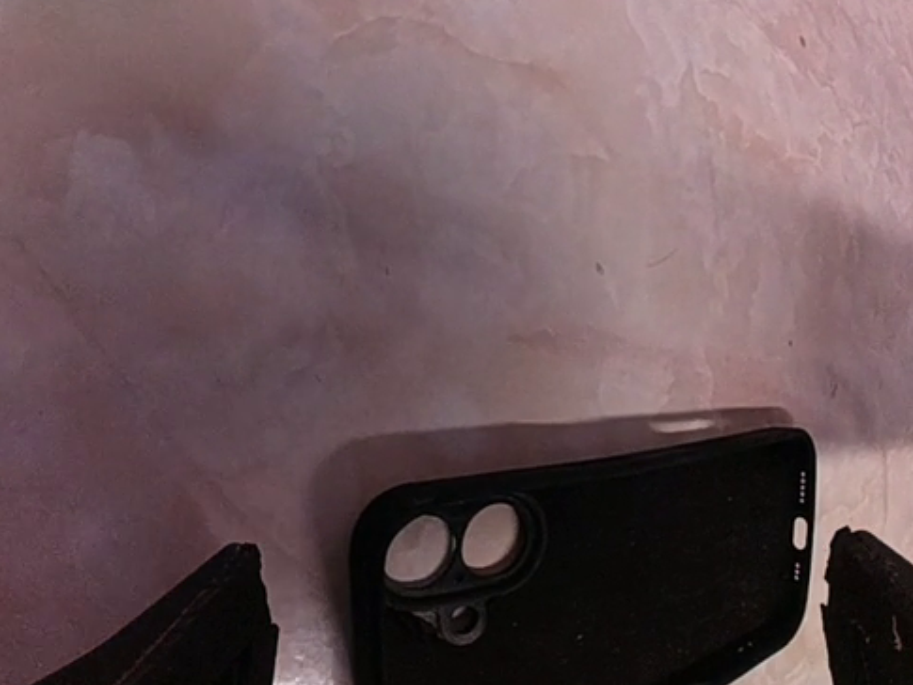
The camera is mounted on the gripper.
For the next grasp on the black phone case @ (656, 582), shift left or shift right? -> Right.
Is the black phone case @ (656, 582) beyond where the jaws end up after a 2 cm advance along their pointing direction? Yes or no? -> Yes.
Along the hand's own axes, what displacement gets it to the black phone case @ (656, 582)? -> 3.0 cm to the right; 6.1 cm down; 4.3 cm forward.
